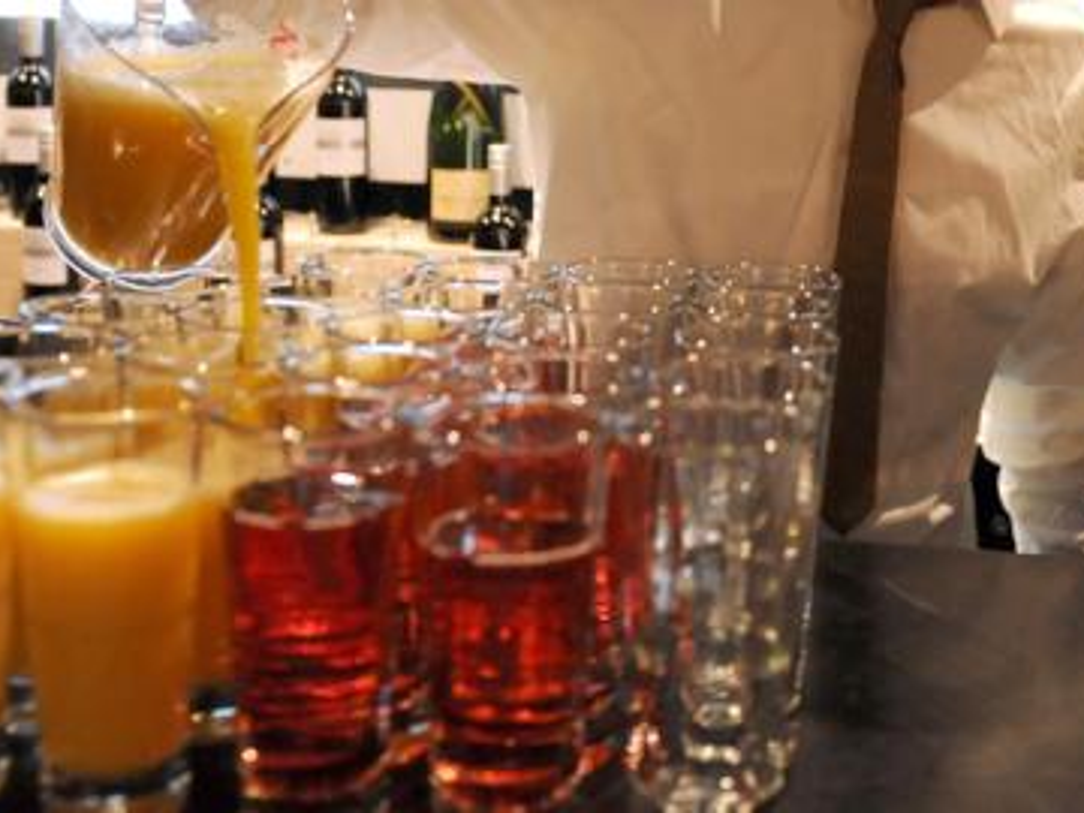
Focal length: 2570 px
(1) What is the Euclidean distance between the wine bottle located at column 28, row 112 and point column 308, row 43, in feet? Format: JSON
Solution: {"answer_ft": 5.7}
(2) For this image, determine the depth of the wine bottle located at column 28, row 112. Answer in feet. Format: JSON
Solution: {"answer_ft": 11.3}
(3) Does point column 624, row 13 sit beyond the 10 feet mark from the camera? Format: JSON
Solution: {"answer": false}
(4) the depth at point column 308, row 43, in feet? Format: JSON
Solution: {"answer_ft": 5.9}
